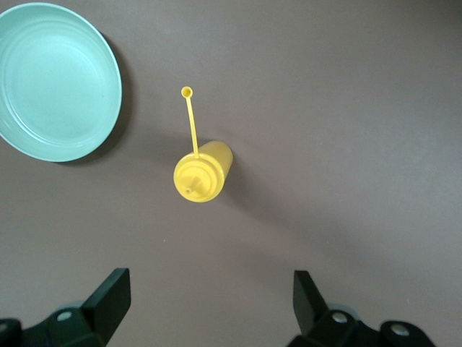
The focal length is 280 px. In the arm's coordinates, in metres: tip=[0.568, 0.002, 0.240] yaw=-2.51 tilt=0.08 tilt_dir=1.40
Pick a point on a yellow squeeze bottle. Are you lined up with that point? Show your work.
Yellow squeeze bottle: at (201, 173)
Going straight down, the gripper lands at: (233, 187)
Offset right in the image ≈ -0.021 m
Offset up in the image ≈ 0.045 m
Image right, in the arm's axes = (cos(yaw), sin(yaw)) = (cos(-2.51), sin(-2.51)) = (-0.807, -0.590)
Image up, in the arm's axes = (-sin(yaw), cos(yaw)) = (0.590, -0.807)
Move = offset right * image right + offset up * image up = -0.021 * (-0.807, -0.590) + 0.045 * (0.590, -0.807) = (0.043, -0.024) m
New position = tip + move = (0.568, 0.002) + (0.043, -0.024) = (0.611, -0.022) m
Length of the move = sqrt(0.043^2 + (-0.024)^2) = 0.049 m
Lined up (within 0.02 m)? 0.049 >= 0.02, so no
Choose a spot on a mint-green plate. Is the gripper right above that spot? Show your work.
Mint-green plate: at (61, 83)
Going straight down, the gripper lands at: (233, 187)
Offset right in the image ≈ -0.236 m
Offset up in the image ≈ 0.149 m
Image right, in the arm's axes = (cos(yaw), sin(yaw)) = (cos(-2.51), sin(-2.51)) = (-0.807, -0.590)
Image up, in the arm's axes = (-sin(yaw), cos(yaw)) = (0.590, -0.807)
Move = offset right * image right + offset up * image up = -0.236 * (-0.807, -0.590) + 0.149 * (0.590, -0.807) = (0.278, 0.019) m
New position = tip + move = (0.568, 0.002) + (0.278, 0.019) = (0.846, 0.021) m
Length of the move = sqrt(0.278^2 + 0.019^2) = 0.279 m
Lined up (within 0.02 m)? 0.279 >= 0.02, so no
